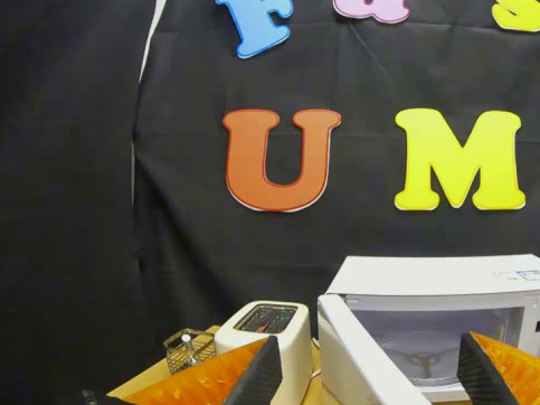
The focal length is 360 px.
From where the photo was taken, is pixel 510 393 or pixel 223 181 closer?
pixel 510 393

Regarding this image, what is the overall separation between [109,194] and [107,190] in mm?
11

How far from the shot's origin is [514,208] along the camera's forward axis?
727 millimetres

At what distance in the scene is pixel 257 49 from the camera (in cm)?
97.1

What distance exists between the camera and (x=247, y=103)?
97.2 centimetres

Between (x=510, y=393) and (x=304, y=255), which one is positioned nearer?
(x=510, y=393)

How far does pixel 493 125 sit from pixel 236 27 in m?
0.826

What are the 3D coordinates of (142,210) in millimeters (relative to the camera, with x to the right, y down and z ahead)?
(-399, 32, 1060)

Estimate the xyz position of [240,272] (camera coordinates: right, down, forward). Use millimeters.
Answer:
(-87, 215, 970)

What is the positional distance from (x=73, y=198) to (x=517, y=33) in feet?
4.431

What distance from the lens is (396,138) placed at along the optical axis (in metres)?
0.846

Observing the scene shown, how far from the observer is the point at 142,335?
103.9 cm

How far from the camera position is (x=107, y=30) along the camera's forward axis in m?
0.893

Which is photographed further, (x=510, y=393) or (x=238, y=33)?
(x=238, y=33)

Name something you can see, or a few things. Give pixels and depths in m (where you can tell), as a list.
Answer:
- toaster (266, 328): 0.525 m
- wire basket (185, 348)

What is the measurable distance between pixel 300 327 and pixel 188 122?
739mm

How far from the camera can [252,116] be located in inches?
37.81

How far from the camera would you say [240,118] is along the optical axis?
0.969 m
